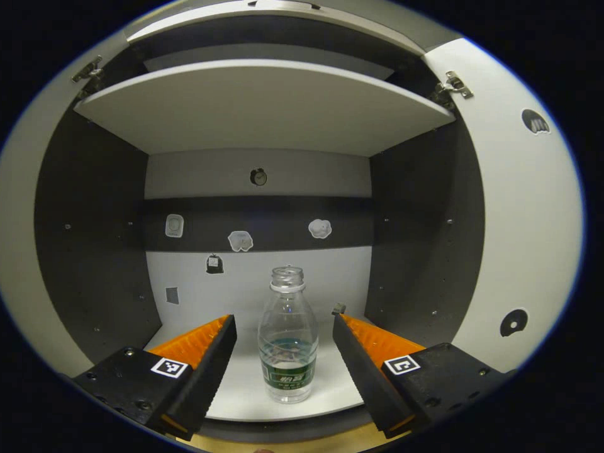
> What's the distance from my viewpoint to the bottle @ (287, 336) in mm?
155 millimetres
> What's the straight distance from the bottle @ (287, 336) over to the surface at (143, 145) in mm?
405 millimetres
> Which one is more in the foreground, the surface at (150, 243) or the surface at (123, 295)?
the surface at (123, 295)
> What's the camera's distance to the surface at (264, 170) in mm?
366 millimetres
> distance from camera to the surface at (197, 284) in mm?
339 millimetres
